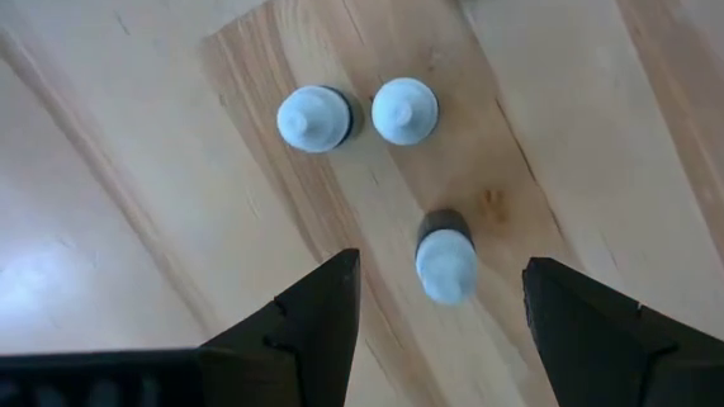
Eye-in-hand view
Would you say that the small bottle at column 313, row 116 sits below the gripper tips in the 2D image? No.
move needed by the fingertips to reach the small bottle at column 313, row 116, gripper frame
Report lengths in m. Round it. Left 0.03 m, up 0.04 m, forward 0.01 m.
